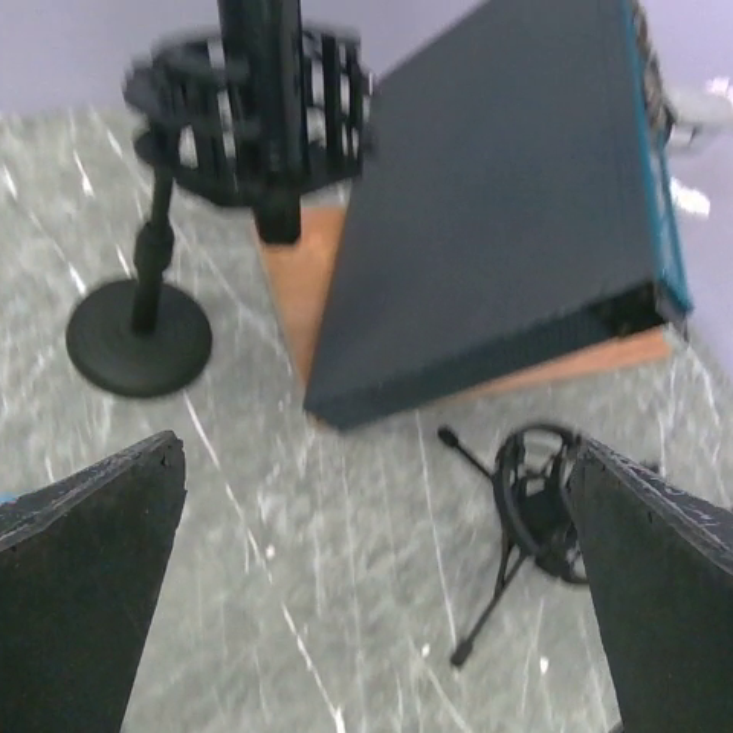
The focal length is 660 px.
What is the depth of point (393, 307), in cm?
50.1
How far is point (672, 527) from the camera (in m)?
0.096
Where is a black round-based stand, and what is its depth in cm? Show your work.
Position in the image: (142, 365)
Endpoints: (66, 339), (211, 339)
Apparent size = 211 - 66 = 145 px
Physical size: about 10.8 cm
Distance = focal length * physical size / apparent size = 660 * 10.8 / 145 = 49.2 cm
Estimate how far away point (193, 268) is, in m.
0.581
